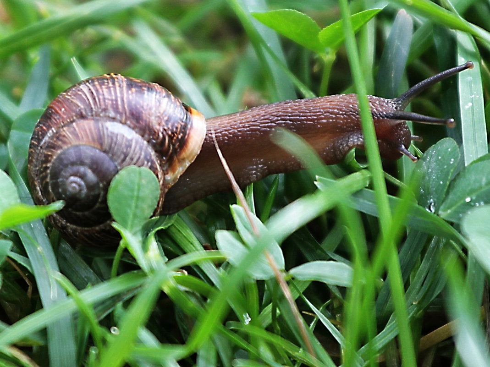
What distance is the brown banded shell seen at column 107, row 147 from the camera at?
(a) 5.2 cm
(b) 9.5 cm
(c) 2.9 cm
(b) 9.5 cm
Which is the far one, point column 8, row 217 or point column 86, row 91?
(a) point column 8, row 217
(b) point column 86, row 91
(b) point column 86, row 91
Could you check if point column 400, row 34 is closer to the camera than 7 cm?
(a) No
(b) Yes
(a) No
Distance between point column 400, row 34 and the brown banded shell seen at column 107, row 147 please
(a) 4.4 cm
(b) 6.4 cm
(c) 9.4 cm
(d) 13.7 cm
(a) 4.4 cm
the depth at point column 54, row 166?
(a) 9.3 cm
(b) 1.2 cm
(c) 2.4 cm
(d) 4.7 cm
(a) 9.3 cm
